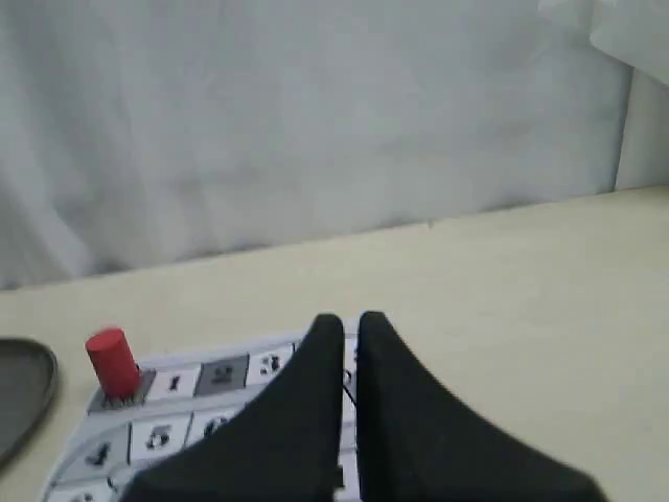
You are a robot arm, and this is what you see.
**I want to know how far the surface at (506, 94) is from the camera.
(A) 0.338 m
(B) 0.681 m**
B

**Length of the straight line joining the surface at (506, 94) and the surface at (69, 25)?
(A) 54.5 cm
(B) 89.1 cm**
A

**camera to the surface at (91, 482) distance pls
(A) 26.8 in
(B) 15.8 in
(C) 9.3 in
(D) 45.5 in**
B

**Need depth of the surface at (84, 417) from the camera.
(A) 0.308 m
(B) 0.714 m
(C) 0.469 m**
C

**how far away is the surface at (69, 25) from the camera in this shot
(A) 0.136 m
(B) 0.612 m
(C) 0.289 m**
B

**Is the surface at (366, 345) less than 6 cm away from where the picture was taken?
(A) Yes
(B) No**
B

